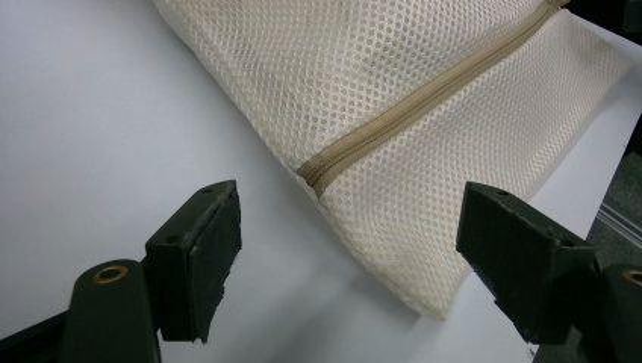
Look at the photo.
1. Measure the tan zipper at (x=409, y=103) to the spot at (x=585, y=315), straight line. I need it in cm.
roughly 13.4 centimetres
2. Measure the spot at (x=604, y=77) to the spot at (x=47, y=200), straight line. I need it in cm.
roughly 41.3 centimetres
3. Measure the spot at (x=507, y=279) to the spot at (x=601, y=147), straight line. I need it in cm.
roughly 23.6 centimetres
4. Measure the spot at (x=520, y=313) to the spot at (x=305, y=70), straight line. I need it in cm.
roughly 14.0 centimetres
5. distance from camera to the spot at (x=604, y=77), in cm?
roughly 28.8 centimetres
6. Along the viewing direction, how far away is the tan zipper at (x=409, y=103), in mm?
roughly 180 millimetres
